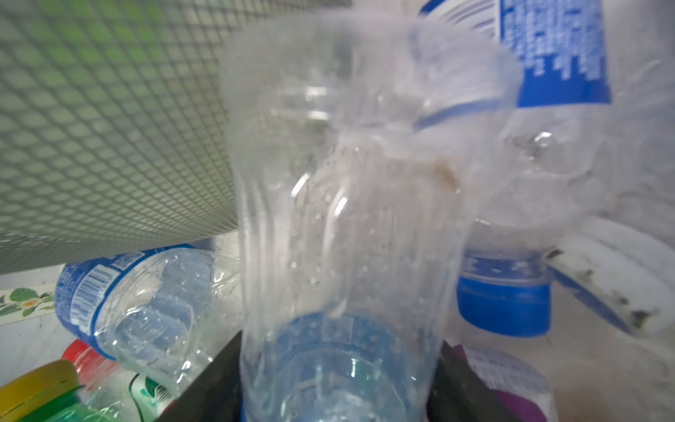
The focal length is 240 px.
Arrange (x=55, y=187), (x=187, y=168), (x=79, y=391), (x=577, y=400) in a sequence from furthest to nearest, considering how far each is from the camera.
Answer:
(x=79, y=391) → (x=577, y=400) → (x=187, y=168) → (x=55, y=187)

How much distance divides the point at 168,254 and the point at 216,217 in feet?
0.13

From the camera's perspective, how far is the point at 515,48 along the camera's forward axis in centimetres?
6.7

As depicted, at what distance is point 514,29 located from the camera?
0.07 m

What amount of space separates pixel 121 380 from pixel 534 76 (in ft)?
0.71

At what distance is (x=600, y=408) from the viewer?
0.10 meters

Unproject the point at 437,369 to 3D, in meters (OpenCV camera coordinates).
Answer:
(0.032, 0.047, 0.072)

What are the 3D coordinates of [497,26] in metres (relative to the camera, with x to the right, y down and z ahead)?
(0.048, -0.048, 0.069)

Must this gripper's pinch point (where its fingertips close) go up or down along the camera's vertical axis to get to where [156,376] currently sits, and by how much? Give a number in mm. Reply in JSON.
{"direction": "down", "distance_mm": 29}

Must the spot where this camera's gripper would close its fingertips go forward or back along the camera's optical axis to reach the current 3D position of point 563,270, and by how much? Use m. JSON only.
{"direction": "back", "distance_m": 0.019}

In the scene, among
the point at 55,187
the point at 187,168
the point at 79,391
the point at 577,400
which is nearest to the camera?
the point at 55,187

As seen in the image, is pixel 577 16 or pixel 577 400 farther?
pixel 577 400

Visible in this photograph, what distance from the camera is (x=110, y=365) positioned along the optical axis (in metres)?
0.13

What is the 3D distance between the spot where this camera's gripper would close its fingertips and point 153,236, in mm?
88

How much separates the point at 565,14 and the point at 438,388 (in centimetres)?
10.7

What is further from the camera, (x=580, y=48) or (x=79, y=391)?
(x=79, y=391)

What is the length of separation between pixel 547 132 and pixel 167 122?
0.11 meters

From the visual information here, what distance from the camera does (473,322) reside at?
0.09 meters

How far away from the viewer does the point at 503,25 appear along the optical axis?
2.68 inches

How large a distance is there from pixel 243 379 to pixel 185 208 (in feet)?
0.21

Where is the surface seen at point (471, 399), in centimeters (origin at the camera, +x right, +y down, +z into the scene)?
(3.4, 4.6, 5.9)

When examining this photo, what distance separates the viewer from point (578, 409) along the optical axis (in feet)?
0.33

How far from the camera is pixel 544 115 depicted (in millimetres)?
69

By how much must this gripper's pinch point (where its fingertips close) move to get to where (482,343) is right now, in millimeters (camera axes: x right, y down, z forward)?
(72, 11, 18)

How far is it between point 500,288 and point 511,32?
75 mm

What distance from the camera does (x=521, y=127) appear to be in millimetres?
72

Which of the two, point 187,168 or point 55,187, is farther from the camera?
point 187,168
